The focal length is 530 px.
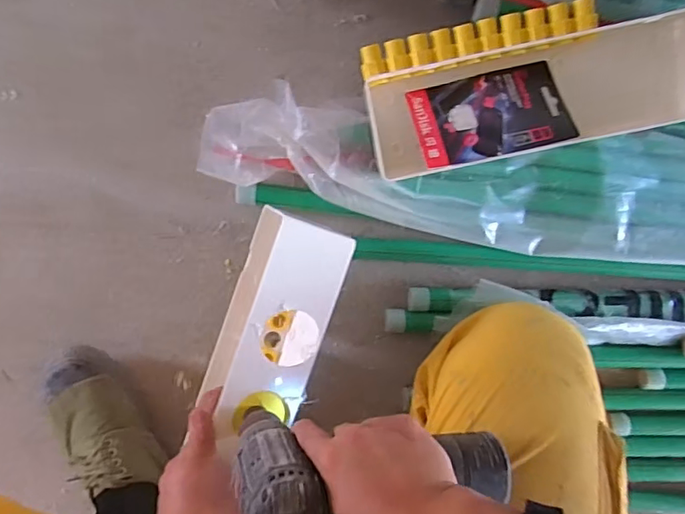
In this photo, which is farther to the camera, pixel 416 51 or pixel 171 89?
pixel 171 89

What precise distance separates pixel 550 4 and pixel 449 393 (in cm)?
39.6

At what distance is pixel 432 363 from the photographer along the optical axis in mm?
550

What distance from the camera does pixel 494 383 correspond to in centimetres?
48.5

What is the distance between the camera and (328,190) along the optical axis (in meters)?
0.568

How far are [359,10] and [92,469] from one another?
1.843 feet

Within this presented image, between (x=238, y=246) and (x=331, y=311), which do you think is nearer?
(x=331, y=311)

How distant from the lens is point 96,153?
0.590 m

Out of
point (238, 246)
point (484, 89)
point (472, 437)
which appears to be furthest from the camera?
point (238, 246)

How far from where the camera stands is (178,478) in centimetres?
45.9

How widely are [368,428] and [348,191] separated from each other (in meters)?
0.278

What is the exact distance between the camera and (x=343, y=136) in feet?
1.856

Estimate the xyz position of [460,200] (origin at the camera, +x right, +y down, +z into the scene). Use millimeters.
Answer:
(126, -61, 572)

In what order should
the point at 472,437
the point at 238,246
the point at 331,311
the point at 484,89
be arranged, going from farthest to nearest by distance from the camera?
the point at 238,246 → the point at 484,89 → the point at 331,311 → the point at 472,437

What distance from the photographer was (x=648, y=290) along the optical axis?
631mm

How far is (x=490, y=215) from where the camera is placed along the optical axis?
57.9 centimetres

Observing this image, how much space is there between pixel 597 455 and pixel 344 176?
354mm

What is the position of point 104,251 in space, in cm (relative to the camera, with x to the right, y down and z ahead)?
(-27.0, -0.7, 60.5)

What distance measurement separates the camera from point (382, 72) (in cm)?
53.8

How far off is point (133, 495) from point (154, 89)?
0.428 m

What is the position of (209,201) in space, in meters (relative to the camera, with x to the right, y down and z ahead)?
(-0.150, -0.062, 0.601)

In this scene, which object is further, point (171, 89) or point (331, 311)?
point (171, 89)

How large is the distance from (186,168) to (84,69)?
153 mm
